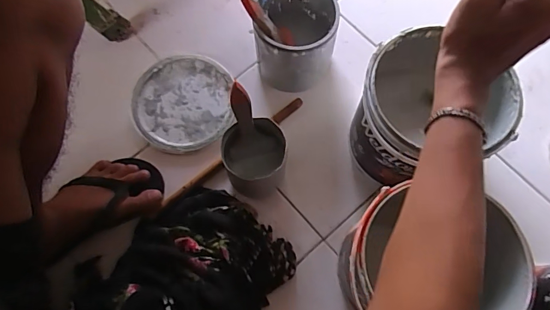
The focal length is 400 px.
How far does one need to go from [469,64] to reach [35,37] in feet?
1.087

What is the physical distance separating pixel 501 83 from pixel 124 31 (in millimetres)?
589

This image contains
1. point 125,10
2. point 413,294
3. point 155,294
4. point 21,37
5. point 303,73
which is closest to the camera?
point 413,294

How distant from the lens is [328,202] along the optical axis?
619 millimetres

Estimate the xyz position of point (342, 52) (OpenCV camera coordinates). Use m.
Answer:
(0.120, -0.182, 0.705)

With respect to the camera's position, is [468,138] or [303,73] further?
[303,73]

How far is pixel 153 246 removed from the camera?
0.562 m

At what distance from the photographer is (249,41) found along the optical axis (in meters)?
0.710

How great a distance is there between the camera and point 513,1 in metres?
0.292

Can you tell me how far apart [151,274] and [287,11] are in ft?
1.494

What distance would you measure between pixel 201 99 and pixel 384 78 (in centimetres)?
29.8

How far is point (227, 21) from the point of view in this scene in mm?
722

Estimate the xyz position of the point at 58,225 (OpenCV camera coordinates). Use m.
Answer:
(-0.303, 0.099, 0.559)

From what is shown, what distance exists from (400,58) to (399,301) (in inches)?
17.14

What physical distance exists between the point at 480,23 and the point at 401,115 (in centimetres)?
24.2

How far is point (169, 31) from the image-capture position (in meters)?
0.715

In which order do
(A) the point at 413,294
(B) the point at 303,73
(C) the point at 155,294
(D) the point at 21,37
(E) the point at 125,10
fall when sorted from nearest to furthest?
(A) the point at 413,294 < (D) the point at 21,37 < (C) the point at 155,294 < (B) the point at 303,73 < (E) the point at 125,10

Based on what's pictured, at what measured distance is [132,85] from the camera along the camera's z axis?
660 mm

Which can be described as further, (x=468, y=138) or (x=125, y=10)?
(x=125, y=10)

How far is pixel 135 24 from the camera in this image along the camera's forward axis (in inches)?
28.15

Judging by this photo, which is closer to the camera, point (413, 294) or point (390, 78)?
point (413, 294)

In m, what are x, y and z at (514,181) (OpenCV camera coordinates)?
(0.374, 0.041, 0.624)

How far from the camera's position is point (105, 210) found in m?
0.581
